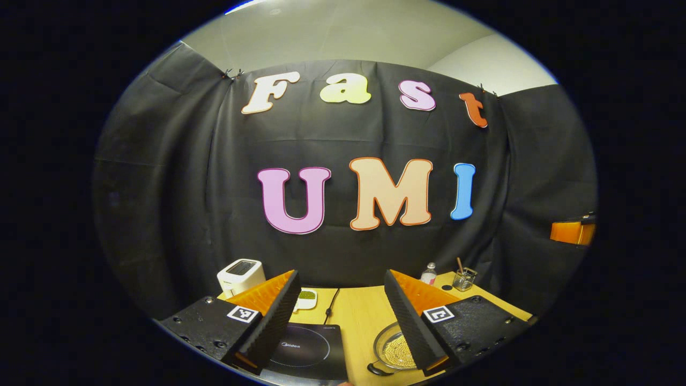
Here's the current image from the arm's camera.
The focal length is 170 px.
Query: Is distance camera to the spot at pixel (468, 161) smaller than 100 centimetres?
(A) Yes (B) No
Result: A
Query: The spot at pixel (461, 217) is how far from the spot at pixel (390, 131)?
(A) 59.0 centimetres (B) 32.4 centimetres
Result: A
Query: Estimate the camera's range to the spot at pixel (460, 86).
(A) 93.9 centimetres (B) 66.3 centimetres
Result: B
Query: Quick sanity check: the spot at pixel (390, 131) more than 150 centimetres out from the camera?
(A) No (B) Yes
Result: A
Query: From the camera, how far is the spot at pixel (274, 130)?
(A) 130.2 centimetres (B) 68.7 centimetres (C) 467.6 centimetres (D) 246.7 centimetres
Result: B
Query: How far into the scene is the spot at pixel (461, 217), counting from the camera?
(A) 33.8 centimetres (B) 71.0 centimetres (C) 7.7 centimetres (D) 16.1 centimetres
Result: B
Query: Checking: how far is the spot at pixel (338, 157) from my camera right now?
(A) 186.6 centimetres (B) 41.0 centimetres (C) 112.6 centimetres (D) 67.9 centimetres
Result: D
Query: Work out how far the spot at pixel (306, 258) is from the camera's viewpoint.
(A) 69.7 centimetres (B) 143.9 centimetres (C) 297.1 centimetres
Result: A
